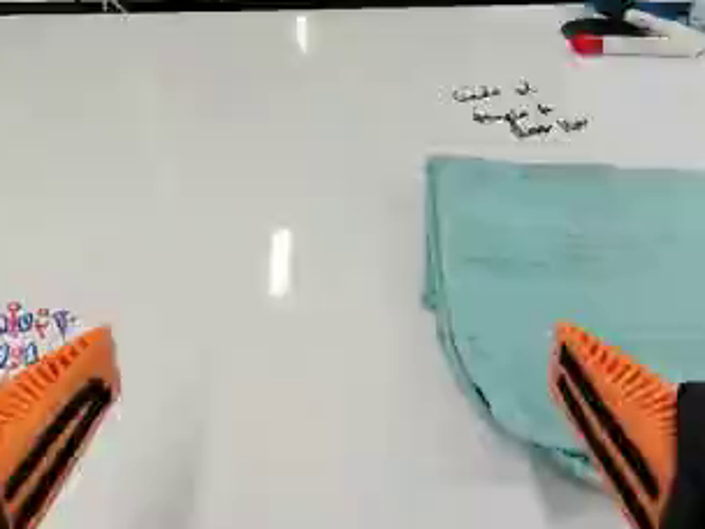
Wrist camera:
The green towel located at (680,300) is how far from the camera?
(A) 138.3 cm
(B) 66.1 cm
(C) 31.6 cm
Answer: C
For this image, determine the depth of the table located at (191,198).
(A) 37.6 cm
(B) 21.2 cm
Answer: A
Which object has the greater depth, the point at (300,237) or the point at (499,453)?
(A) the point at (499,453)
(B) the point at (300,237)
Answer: B
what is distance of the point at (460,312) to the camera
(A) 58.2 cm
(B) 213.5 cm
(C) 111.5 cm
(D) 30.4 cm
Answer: D
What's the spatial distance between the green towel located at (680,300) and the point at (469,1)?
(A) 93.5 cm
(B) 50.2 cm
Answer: B
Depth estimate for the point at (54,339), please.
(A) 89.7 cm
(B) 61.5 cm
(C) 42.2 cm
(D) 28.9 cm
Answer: D
